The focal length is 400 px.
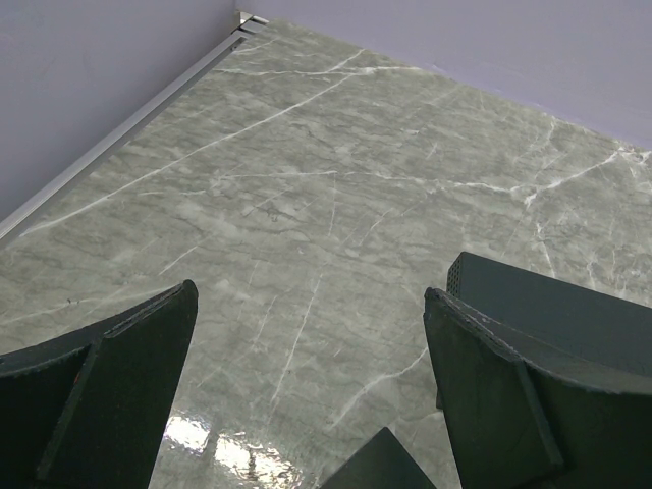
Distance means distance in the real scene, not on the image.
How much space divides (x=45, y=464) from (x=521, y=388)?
0.09 metres

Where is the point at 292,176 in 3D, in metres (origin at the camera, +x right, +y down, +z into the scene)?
(-0.025, -0.056, 0.320)

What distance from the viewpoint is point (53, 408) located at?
0.237ft

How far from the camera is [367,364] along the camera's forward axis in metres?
0.24

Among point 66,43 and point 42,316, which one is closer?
point 42,316

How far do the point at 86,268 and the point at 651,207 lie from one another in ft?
1.55

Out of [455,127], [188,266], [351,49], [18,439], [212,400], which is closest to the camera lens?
[18,439]

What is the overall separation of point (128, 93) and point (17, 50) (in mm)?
107

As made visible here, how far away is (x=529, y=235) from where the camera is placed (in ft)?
1.05

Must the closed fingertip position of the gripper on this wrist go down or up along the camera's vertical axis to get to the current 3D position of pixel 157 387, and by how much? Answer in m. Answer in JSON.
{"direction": "down", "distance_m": 0.024}

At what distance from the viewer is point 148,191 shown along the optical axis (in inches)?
11.37

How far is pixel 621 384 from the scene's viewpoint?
0.205ft

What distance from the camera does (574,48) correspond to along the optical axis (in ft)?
1.28

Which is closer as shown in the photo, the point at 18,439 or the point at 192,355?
the point at 18,439

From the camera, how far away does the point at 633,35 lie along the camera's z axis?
367 mm

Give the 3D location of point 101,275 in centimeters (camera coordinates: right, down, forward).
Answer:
(-13.8, 1.8, 24.4)

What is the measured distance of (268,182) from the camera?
312mm

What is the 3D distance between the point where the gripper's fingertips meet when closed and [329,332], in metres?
0.10

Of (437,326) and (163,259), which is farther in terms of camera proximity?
(163,259)

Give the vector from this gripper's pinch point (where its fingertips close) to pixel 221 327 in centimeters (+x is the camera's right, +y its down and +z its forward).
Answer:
(-5.5, 3.0, 8.7)

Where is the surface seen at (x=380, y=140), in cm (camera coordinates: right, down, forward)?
(5.1, -9.8, 36.4)

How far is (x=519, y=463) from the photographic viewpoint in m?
0.08

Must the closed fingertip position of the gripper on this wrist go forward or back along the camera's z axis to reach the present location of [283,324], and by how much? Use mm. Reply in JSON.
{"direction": "forward", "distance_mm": 95}

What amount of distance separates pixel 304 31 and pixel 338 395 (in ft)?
1.36

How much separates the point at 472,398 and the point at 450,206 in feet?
0.81

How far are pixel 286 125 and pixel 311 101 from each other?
0.154ft

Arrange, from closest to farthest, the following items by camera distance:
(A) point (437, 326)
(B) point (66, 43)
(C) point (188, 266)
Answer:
(A) point (437, 326) → (C) point (188, 266) → (B) point (66, 43)
